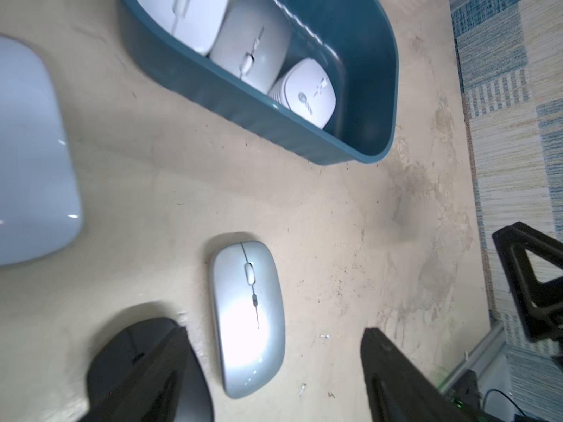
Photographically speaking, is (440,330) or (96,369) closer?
(96,369)

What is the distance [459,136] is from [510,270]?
1.354 ft

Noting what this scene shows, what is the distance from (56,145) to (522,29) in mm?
806

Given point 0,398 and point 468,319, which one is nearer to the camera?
point 0,398

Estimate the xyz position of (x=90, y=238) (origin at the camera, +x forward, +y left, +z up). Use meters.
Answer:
(0.134, 0.109, -0.015)

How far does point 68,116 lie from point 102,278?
88 mm

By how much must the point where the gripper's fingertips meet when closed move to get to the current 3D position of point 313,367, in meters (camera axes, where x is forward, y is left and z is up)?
(0.135, -0.032, -0.093)

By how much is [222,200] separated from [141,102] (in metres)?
0.080

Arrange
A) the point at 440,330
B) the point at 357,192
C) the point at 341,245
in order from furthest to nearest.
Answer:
the point at 440,330
the point at 357,192
the point at 341,245

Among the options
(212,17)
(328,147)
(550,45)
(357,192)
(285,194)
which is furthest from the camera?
(550,45)

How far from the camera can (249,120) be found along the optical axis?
176mm

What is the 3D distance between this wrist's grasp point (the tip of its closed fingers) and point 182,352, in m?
0.037

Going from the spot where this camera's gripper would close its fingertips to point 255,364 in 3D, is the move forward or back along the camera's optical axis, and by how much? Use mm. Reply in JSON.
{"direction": "forward", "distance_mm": 71}

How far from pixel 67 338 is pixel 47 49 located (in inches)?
5.78

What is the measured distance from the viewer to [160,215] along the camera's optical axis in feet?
0.512

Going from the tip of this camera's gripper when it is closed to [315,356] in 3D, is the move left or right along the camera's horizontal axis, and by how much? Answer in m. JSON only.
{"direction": "right", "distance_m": 0.034}

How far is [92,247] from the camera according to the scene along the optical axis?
0.439 feet

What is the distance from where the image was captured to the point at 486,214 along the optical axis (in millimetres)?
574

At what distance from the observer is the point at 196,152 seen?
17.2 centimetres

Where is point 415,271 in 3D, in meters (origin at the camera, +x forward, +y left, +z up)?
(0.363, -0.202, -0.085)

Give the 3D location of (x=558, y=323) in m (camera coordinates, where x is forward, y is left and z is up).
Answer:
(0.183, -0.207, -0.079)

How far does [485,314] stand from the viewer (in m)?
0.544

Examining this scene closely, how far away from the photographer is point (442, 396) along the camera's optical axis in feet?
0.207

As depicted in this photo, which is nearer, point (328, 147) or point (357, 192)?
point (328, 147)

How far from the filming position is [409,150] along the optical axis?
0.372 metres

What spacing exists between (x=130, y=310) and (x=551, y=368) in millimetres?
792

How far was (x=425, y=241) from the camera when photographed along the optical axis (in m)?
0.389
